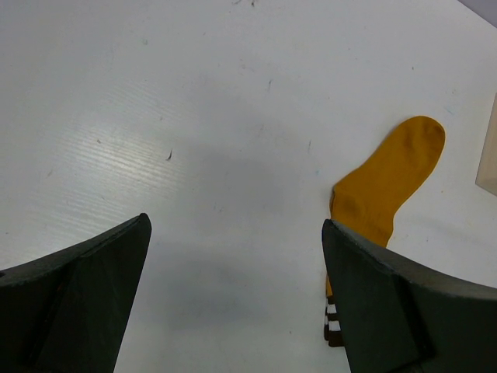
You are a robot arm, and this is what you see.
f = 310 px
**Question:** You're trying to reach the sock at pixel (368, 197). Move left or right?
**Answer:** right

**Question:** How far should the end effector advance along its axis to be level with the sock at pixel (368, 197)?
**Answer:** 159 millimetres

